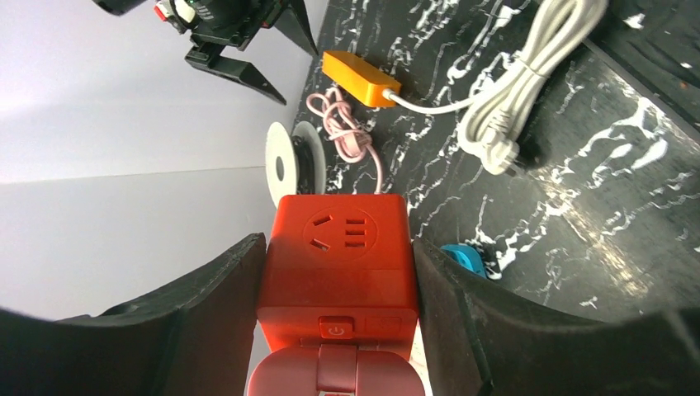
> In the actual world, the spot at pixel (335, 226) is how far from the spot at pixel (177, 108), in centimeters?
74.5 cm
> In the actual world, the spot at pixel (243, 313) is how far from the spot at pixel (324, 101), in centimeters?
56.3 cm
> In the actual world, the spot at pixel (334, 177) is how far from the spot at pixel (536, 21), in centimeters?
45.5 cm
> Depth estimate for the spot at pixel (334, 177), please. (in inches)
27.2 in
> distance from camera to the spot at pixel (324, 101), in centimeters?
63.6 cm
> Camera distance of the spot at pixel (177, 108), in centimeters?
76.5 cm
